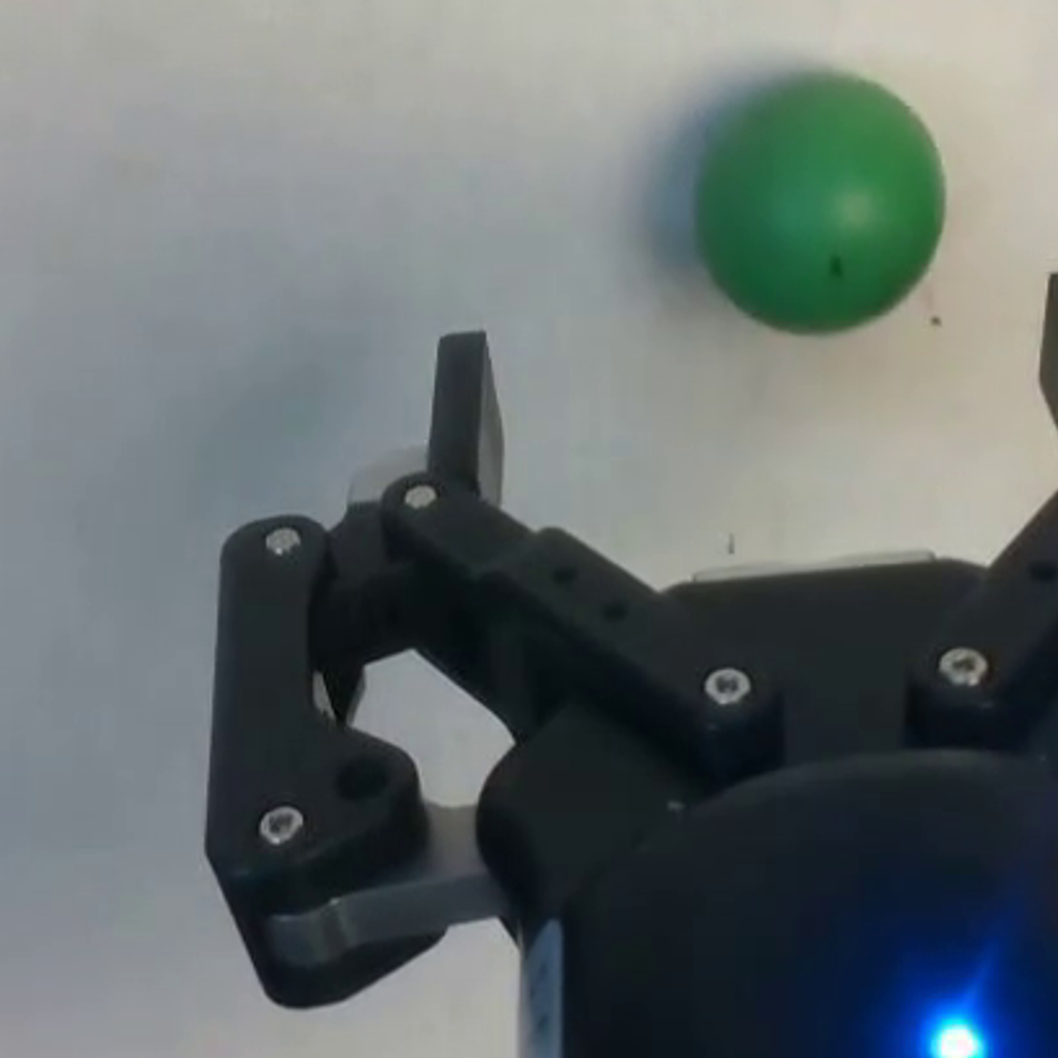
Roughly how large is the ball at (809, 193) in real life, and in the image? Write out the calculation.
True size ~ 4.3 cm
Edge pixels: (732, 304), (884, 89)
Size in pixels = sqrt((884 - 732)**2 + (304 - 89)**2) = 263 px
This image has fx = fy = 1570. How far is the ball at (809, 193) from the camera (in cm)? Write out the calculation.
Distance = focal length * true size / size in pixels = 1570 * 4.3 / 263 = 25.7 cm
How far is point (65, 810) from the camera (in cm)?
38.8
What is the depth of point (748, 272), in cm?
26.6
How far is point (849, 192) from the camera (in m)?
0.255
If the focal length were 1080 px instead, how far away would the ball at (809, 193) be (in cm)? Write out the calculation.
Distance = focal length * true size / size in pixels = 1080 * 4.3 / 263 = 17.7 cm
